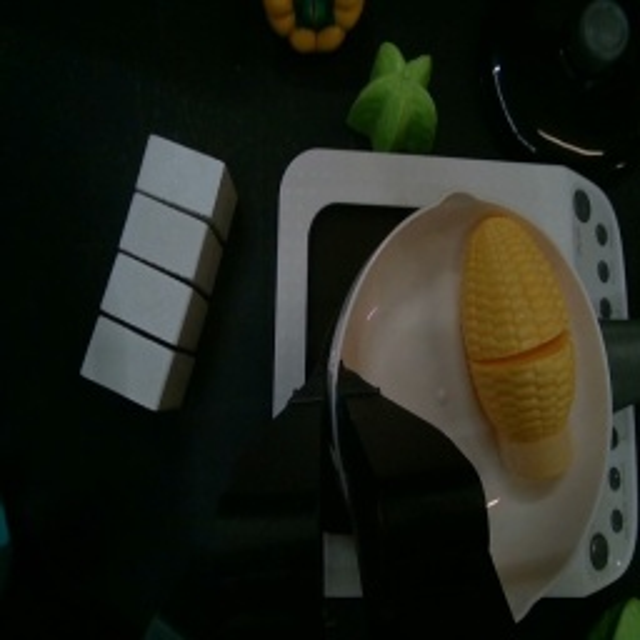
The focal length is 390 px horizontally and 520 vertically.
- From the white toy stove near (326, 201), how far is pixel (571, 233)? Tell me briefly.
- Close to 12.0 centimetres.
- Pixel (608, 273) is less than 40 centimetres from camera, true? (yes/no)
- yes
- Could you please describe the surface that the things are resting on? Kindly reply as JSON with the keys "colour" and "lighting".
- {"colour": "black", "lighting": "dim"}
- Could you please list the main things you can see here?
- I can see a toy corn cob in a pale pan, a white toy stove, four white blocks, a green star-shaped toy, part of an orange and green object, a dark round object and the gripper's jaws.
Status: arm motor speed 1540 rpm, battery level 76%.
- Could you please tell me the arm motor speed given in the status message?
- The arm motor speed is 1540 rpm.
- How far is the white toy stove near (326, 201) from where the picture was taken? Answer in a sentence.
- It's about 18.0 centimetres away.
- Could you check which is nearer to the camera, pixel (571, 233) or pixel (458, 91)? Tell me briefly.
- Should be pixel (571, 233).
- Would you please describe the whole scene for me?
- This is a dimly lit view of a play kitchen arrangement on a dark surface, with the gripper's dark jaws reaching in from the bottom. A pale pan holding a toy corn cob sits over a white toy stove, and a row of four white blocks lies to the left. Near the top are a green star-shaped toy, part of an orange and green object, and a dark, shiny round object.
